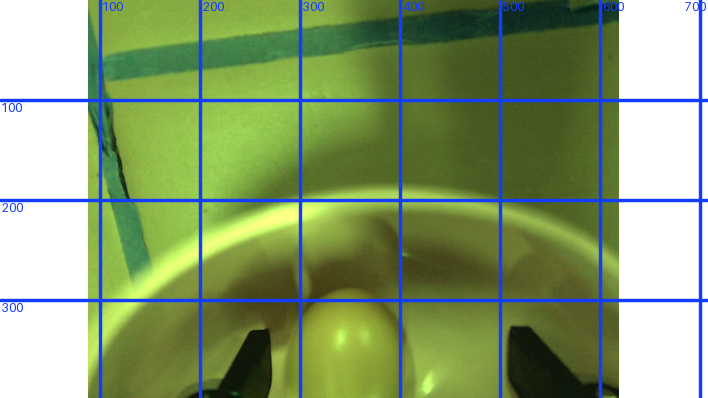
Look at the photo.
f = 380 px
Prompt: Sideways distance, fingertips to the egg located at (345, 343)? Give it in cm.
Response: left 1.6

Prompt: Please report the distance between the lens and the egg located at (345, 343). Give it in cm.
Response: 13.1

